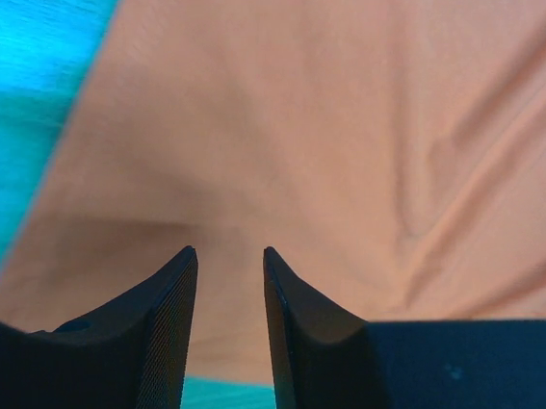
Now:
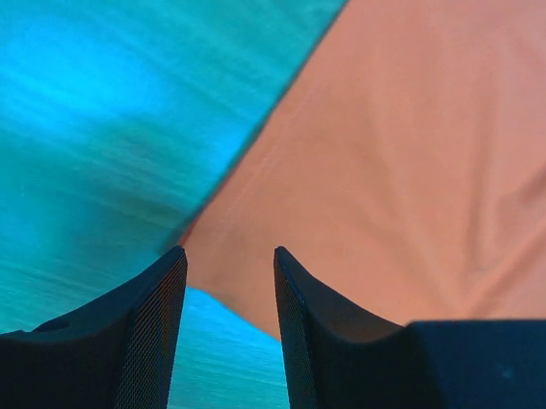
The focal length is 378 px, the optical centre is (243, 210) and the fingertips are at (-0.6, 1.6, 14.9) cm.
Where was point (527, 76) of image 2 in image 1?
out of view
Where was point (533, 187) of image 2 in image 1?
[469, 123]
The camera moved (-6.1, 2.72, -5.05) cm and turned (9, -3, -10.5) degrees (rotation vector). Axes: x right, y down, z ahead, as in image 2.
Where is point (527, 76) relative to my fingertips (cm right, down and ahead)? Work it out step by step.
Same point in image 1: out of view, so can't triangulate
Depth ≈ 25.2 cm
Right of the camera ≈ 19.2 cm
Down from the camera ≈ -9.1 cm
Offset = (right, down, depth) - fingertips = (19.2, -9.1, 25.2) - (-0.6, 1.6, 14.9) = (19.8, -10.7, 10.3) cm
Would closing now pinch that exact spot? no
